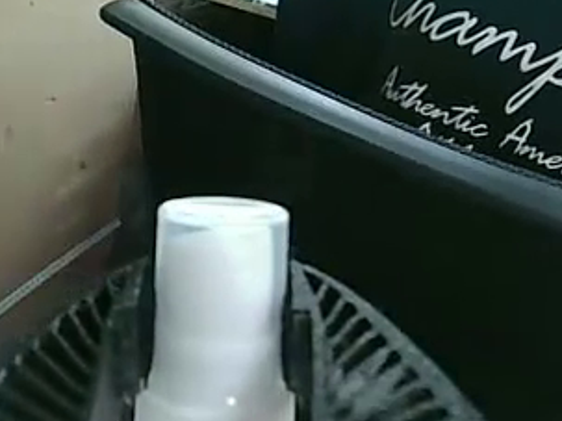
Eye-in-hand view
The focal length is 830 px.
What's the spatial distance between the surface at column 549, row 6 and the surface at column 535, row 30?
Options: 6.8cm | 3.7cm | 2.0cm
-> 2.0cm
Depth reading at the surface at column 355, row 382?
Options: 6.9cm | 10.8cm
-> 10.8cm
Estimate the distance that separates the surface at column 34, row 407 and the surface at column 43, row 347.
Options: 1.3cm | 2.5cm
-> 1.3cm
Estimate how far the surface at column 154, row 414 lies from the surface at column 399, row 93 in the physical scene.
Options: 57.1cm | 15.6cm | 109.2cm | 29.9cm
-> 57.1cm
Camera-to-surface at column 535, row 30 range?
Options: 62.7cm | 131.3cm | 274.9cm | 575.5cm
-> 62.7cm
Could you estimate how far the surface at column 399, row 93 is from the camera?
Options: 131.3cm | 68.3cm | 252.5cm
-> 68.3cm
Give me the depth of the surface at column 154, row 414.
Options: 25.1cm | 45.4cm | 81.9cm | 13.9cm
-> 13.9cm
Can you see whether the surface at column 34, row 407 or the surface at column 549, row 6 is farther from the camera?
Options: the surface at column 549, row 6 | the surface at column 34, row 407
-> the surface at column 549, row 6
